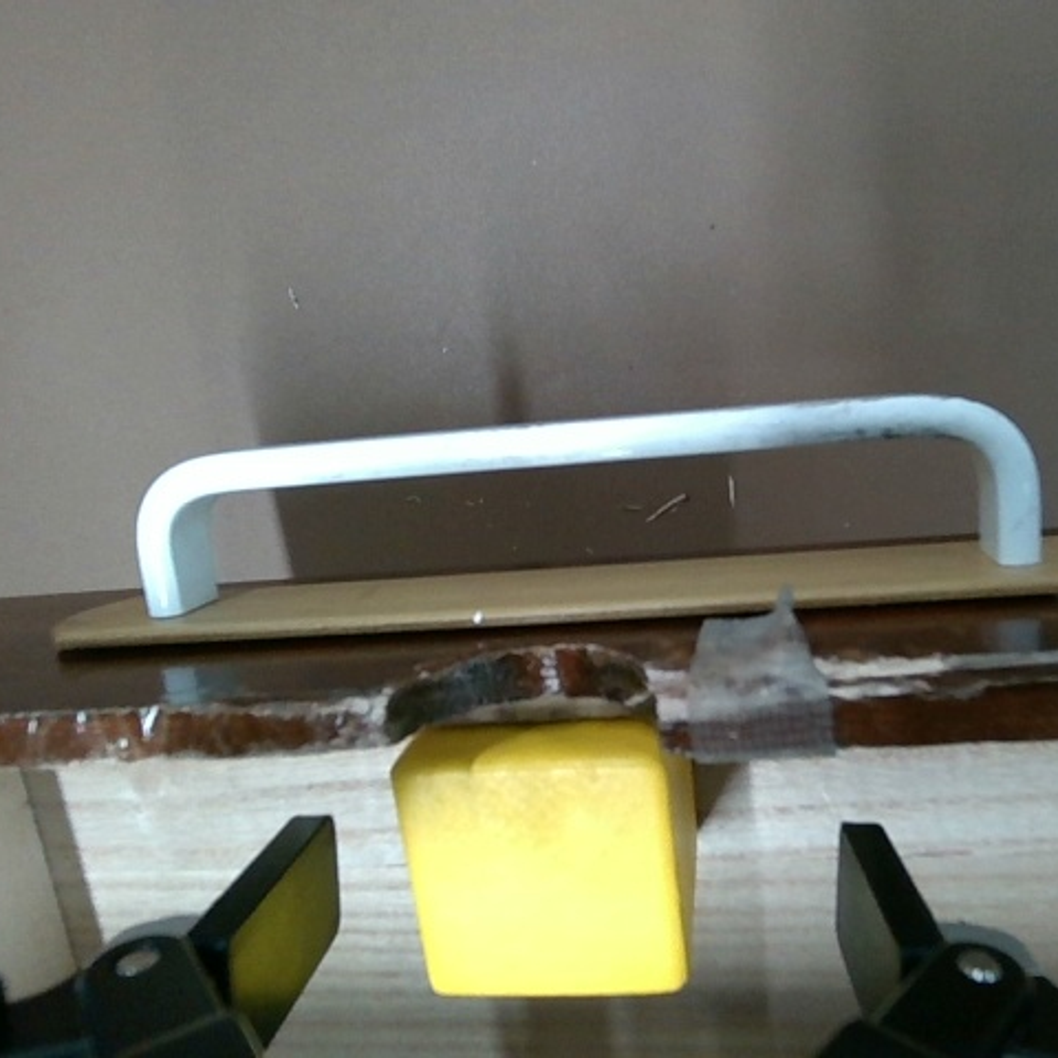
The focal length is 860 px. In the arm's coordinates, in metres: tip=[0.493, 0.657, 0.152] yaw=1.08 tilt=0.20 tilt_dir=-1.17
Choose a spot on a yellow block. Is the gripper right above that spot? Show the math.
Yellow block: pixel (549, 832)
Spot straight below the gripper: (595, 842)
Offset right in the image: about -0.006 m
Offset up in the image: about 0.011 m
Image right, in the arm's axes = (cos(yaw), sin(yaw)) = (cos(1.08), sin(1.08)) = (0.471, 0.882)
Image up, in the arm's axes = (-sin(yaw), cos(yaw)) = (-0.882, 0.471)
Move = offset right * image right + offset up * image up = -0.006 * (0.471, 0.882) + 0.011 * (-0.882, 0.471) = (-0.013, 0.000) m
Target = tip + move = (0.493, 0.657) + (-0.013, 0.000) = (0.480, 0.657) m
Distance to move = sqrt((-0.013)^2 + 0.000^2) = 0.013 m
Lined up (within 0.02 m)? 0.013 < 0.02, so yes
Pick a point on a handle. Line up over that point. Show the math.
Handle: pixel (173, 519)
Spot straight below the gripper: (595, 842)
Offset right in the image: about -0.081 m
Offset up in the image: about 0.061 m
Image right, in the arm's axes = (cos(yaw), sin(yaw)) = (cos(1.08), sin(1.08)) = (0.471, 0.882)
Image up, in the arm's axes = (-sin(yaw), cos(yaw)) = (-0.882, 0.471)
Move = offset right * image right + offset up * image up = -0.081 * (0.471, 0.882) + 0.061 * (-0.882, 0.471) = (-0.092, -0.043) m
Target = tip + move = (0.493, 0.657) + (-0.092, -0.043) = (0.401, 0.614) m
Distance to move = sqrt((-0.092)^2 + (-0.043)^2) = 0.102 m
Already lined up (within 0.02 m)? 0.102 >= 0.02, so no
